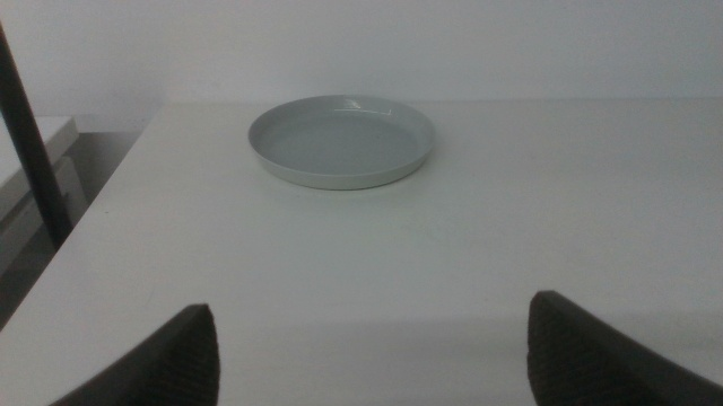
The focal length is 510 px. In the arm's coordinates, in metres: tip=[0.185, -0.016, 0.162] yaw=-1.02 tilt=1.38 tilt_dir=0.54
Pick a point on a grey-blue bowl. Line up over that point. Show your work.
Grey-blue bowl: pixel (341, 139)
Going straight down, the gripper lands: below the picture
Error right in the picture ≈ -0.018 m
Error up in the picture ≈ 0.400 m
Picture right, in the arm's axes = (cos(yaw), sin(yaw)) = (cos(-1.02), sin(-1.02)) = (0.523, -0.852)
Picture up, in the arm's axes = (-sin(yaw), cos(yaw)) = (0.852, 0.523)
Move = error right · picture right + error up · picture up = -0.018 · (0.523, -0.852) + 0.400 · (0.852, 0.523) = (0.331, 0.225) m
Target = tip + move = (0.185, -0.016) + (0.331, 0.225) = (0.516, 0.209) m
Length of the move = √(0.331² + 0.225²) = 0.400 m
Lined up to begin with (within 0.02 m)? 0.400 ≥ 0.02, so no
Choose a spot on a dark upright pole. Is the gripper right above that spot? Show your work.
Dark upright pole: pixel (28, 148)
Going straight down, the gripper lands: below the picture
Error right in the picture ≈ -0.241 m
Error up in the picture ≈ 0.254 m
Picture right, in the arm's axes = (cos(yaw), sin(yaw)) = (cos(-1.02), sin(-1.02)) = (0.523, -0.852)
Picture up, in the arm's axes = (-sin(yaw), cos(yaw)) = (0.852, 0.523)
Move = error right · picture right + error up · picture up = -0.241 · (0.523, -0.852) + 0.254 · (0.852, 0.523) = (0.090, 0.338) m
Target = tip + move = (0.185, -0.016) + (0.090, 0.338) = (0.275, 0.322) m
Length of the move = √(0.090² + 0.338²) = 0.350 m
Lined up (within 0.02 m)? 0.350 ≥ 0.02, so no
